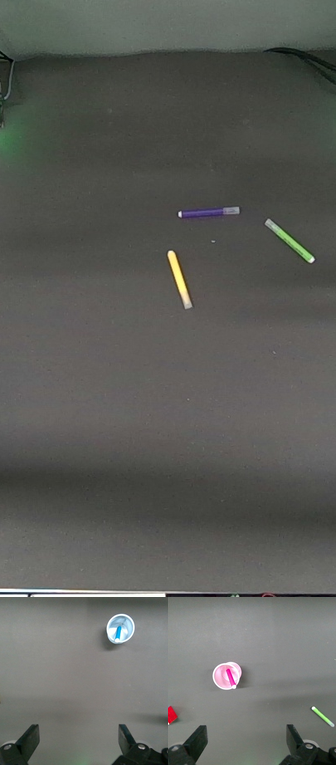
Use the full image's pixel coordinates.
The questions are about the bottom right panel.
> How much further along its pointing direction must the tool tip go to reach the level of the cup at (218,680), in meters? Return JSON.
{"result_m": 0.324}
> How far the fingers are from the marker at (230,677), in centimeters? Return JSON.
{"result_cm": 31.4}
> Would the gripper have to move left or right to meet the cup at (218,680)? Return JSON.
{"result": "left"}
